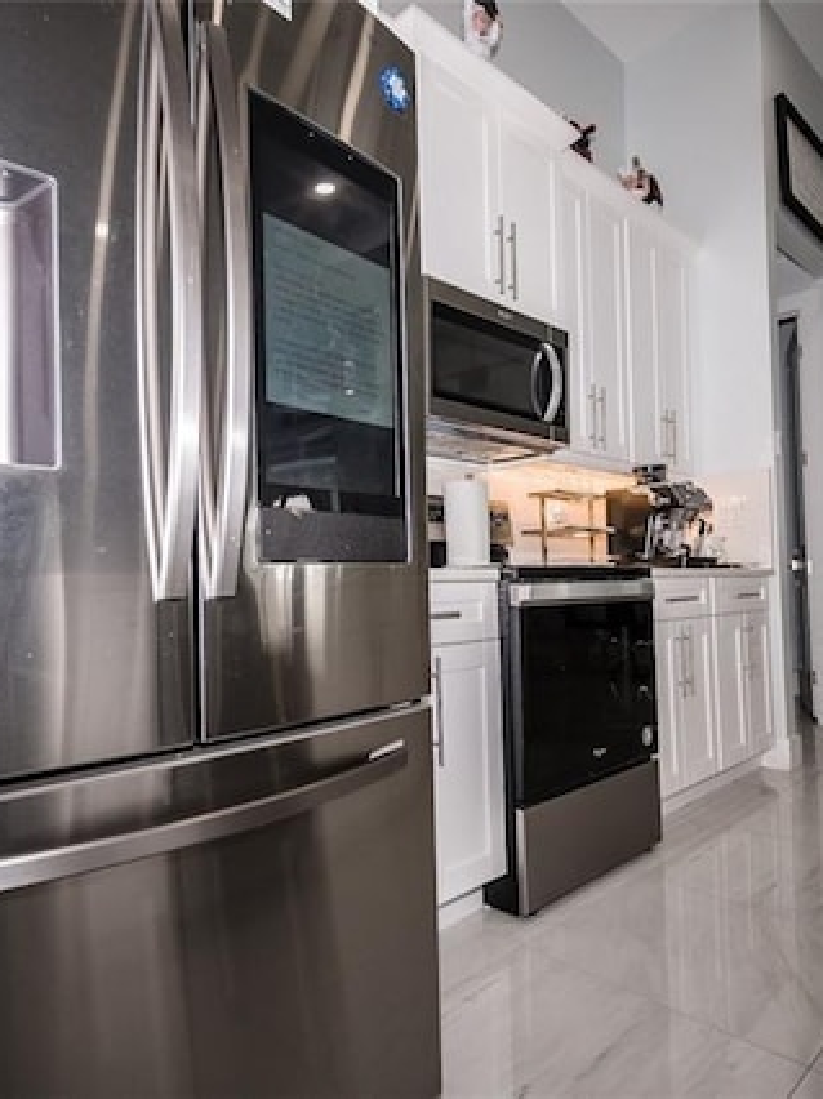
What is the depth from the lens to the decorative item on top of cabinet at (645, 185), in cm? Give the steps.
Edge pixels: (627, 166), (662, 206)
Physical size across the line of sight ~ 25.2 cm
Apparent size = sqrt((662 - 627)**2 + (206 - 166)**2) = 53 px
Focal length ~ 700 px
Depth = focal length * physical size / apparent size = 700 * 25.2 / 53 = 332.8 cm
